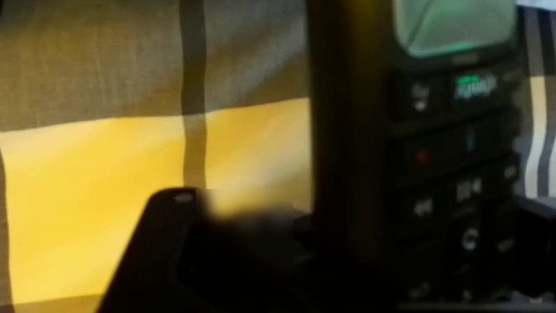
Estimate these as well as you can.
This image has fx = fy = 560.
### What's the difference between how far point (151, 52) is and how far point (443, 221) is from the camera?
0.124 m

### For this image, determine the depth of the yellow-and-black plaid cloth bedspread at pixel (92, 204).
0.233 m

### Estimate, in the real 3D scene, the distance from point (262, 255) to point (151, 52).
0.137 m

### Q: distance between point (260, 64) and the yellow-and-black plaid cloth bedspread at pixel (92, 204)?
0.089 m

